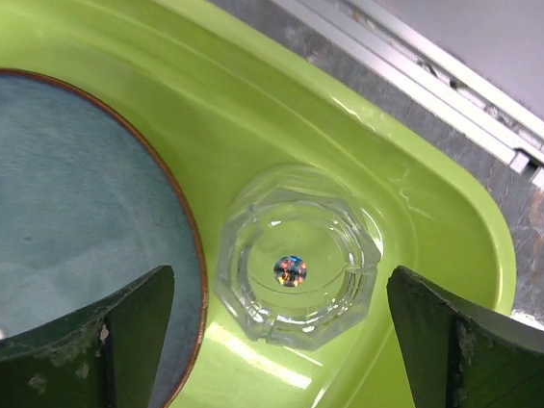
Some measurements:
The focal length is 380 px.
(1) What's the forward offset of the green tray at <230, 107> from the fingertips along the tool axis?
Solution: Approx. 4 inches.
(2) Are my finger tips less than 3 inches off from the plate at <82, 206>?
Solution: No.
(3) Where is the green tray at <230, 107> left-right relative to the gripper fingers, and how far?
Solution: Left 1 inch.
